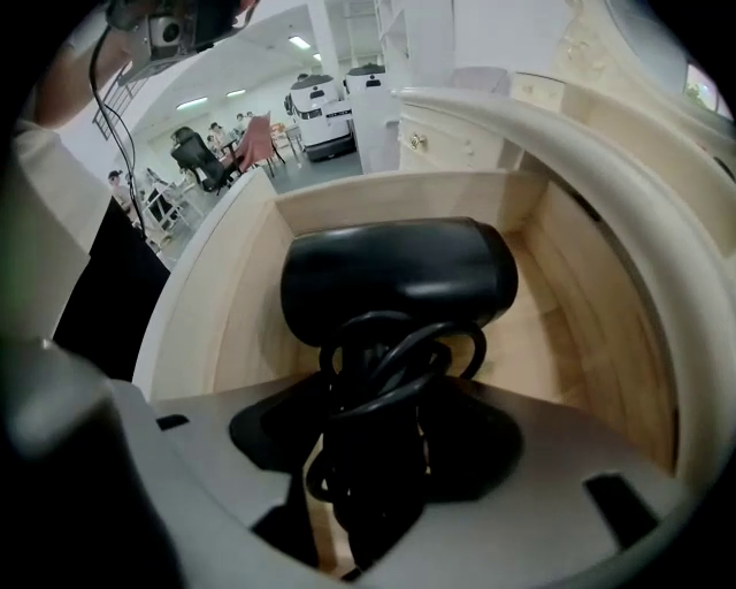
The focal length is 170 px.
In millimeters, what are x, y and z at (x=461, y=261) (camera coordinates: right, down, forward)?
(47, -16, 84)

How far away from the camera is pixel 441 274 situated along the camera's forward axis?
0.09 m

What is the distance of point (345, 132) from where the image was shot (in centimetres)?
187.4

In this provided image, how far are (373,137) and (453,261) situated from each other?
120.3cm

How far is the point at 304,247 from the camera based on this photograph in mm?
88

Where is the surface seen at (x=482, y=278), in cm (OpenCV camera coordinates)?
(6.0, -0.7, 8.5)

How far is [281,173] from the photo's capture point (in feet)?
7.02

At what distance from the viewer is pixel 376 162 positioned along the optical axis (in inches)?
37.57

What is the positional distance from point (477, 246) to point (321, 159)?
9.356 feet

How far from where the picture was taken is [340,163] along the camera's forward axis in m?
1.85

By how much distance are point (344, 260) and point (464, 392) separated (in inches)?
3.21

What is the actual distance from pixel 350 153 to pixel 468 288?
2705 mm

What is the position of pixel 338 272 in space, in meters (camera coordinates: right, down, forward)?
(-0.017, -0.010, 0.087)

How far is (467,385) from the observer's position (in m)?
0.06

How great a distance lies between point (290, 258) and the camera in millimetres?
87

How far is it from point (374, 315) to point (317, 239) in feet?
0.16

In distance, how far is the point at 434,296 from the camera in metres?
0.08
